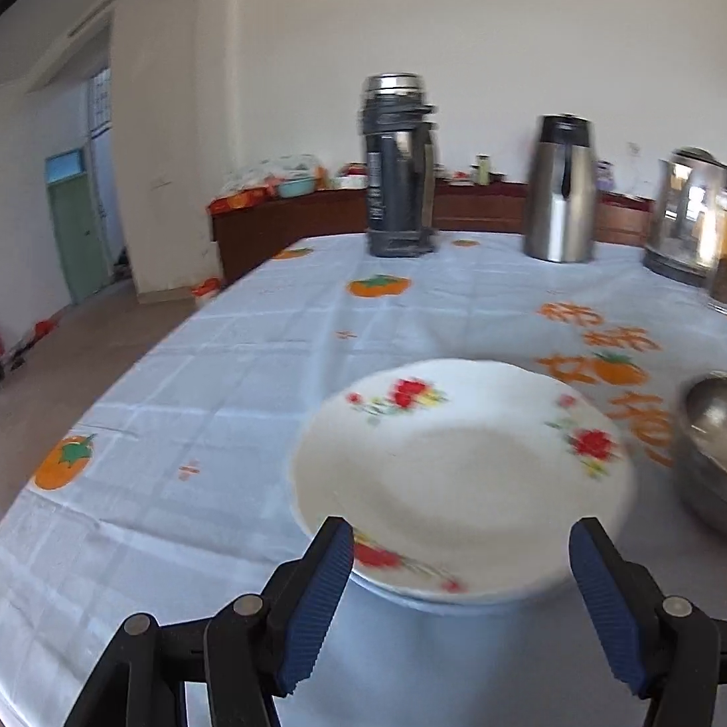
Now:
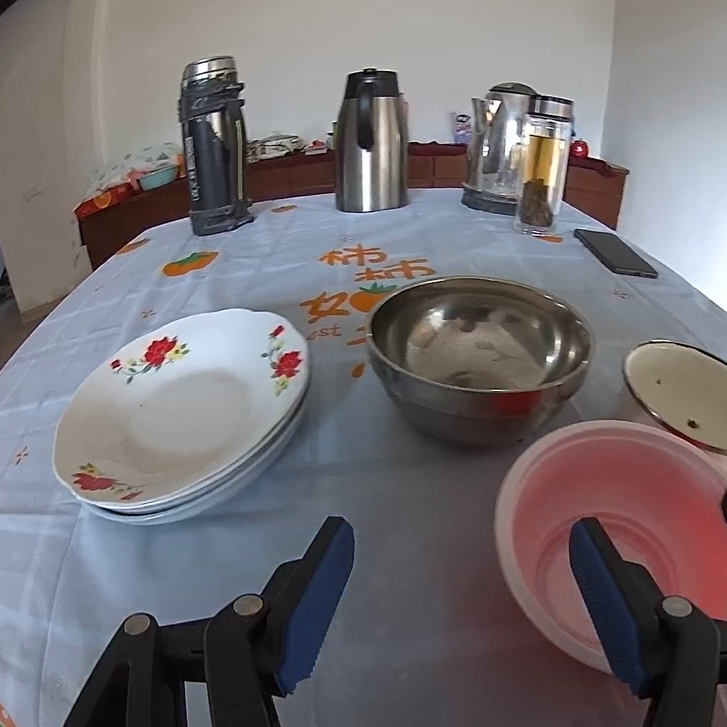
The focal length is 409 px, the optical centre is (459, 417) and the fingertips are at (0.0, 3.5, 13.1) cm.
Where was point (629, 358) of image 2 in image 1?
out of view
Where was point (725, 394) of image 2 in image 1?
out of view
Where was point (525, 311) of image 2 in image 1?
out of view
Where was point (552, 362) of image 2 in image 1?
out of view
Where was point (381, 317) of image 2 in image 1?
[686, 408]
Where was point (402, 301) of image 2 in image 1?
[693, 393]
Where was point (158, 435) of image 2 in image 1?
[428, 497]
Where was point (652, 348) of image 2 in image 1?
out of view
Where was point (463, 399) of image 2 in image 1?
out of view
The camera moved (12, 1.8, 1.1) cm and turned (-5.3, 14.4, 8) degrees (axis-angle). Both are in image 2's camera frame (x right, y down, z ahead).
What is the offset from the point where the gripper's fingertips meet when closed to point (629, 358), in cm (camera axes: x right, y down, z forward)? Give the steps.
Same point in image 1: out of view, so can't triangulate
Depth ≈ 23.0 cm
Right of the camera ≈ 10.2 cm
Down from the camera ≈ -3.6 cm
From the fingertips = (right, down, depth) − fingertips = (10.2, -3.6, 23.0) − (0.0, 3.5, 13.1) = (10.2, -7.1, 9.9) cm
If I closed now, would that point be between the fingertips? no
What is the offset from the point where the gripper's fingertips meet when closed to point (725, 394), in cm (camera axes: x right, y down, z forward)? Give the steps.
Same point in image 1: out of view, so can't triangulate
Depth ≈ 24.2 cm
Right of the camera ≈ 18.6 cm
Down from the camera ≈ -1.6 cm
From the fingertips = (right, down, depth) − fingertips = (18.6, -1.6, 24.2) − (0.0, 3.5, 13.1) = (18.6, -5.1, 11.1) cm
If I closed now, would that point be between the fingertips? no
